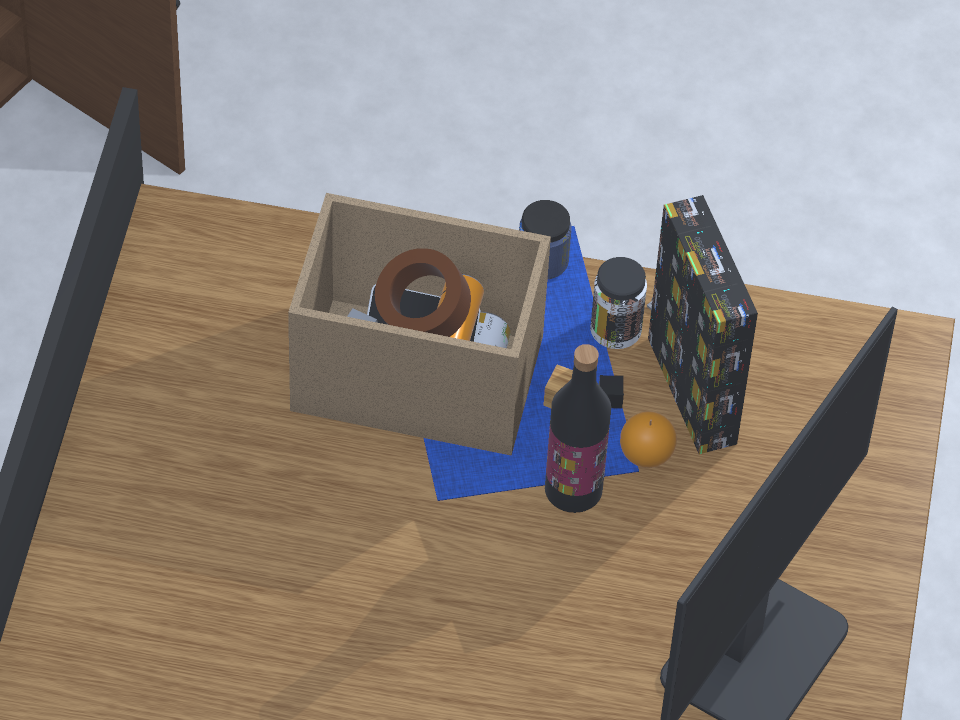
Measure how far the box at (701, 324) and the jar at (618, 303) are from each other. Report lengths in feet. Answer: Approximately 0.7 ft.
How far is the spot at (251, 181) from where the picture was taken in feet? Answer: Approximately 19.3 ft.
Quick one: depth of the box at (701, 324) in feet? Answer: Approximately 15.1 ft.
Looking at this photo, what's the depth of the spot at (319, 362) in feet? Answer: Approximately 15.3 ft.
Tell me how far into the scene the bottle at (578, 437) sits, measured from the camera. Report lengths in feet. Answer: Approximately 15.0 ft.
Let me know the depth of the jar at (618, 303). Report lengths in feet. Answer: Approximately 15.7 ft.
I'd like to know the distance between the bottle at (578, 437) and the cube at (613, 389). Report lengths in feet. Answer: Approximately 0.8 ft.
